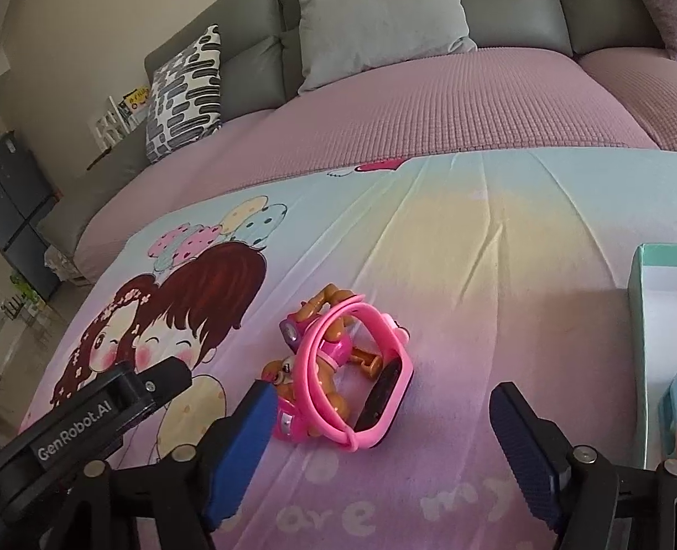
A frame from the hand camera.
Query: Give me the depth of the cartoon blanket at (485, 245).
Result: ~182 mm
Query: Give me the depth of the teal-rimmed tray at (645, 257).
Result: ~104 mm
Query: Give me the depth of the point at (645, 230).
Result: ~136 mm
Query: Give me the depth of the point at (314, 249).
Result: ~244 mm
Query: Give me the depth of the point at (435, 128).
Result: ~336 mm
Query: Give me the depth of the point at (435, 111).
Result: ~364 mm
